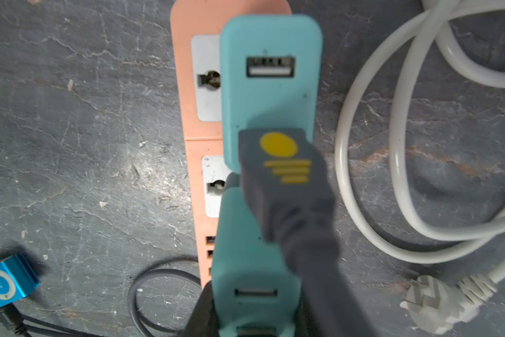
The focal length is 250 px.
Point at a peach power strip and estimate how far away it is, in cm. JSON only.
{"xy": [202, 10], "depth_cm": 9.7}
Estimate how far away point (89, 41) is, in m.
0.128
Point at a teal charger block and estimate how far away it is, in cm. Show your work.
Position in the image: (269, 94)
Edge pixels: (222, 94), (317, 94)
Apparent size = 317 - 222 = 95 px
Physical size: about 2.5 cm
Depth = focal length * physical size / apparent size = 250 * 2.5 / 95 = 6.6 cm
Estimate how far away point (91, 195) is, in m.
0.162
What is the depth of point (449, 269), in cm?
19.0
